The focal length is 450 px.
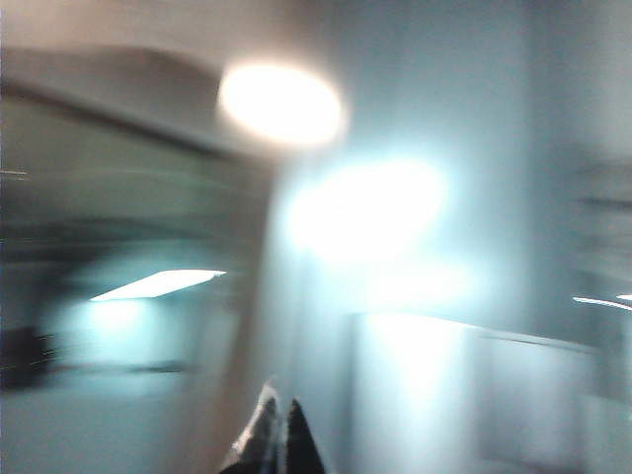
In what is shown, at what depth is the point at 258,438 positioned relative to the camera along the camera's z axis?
83 mm
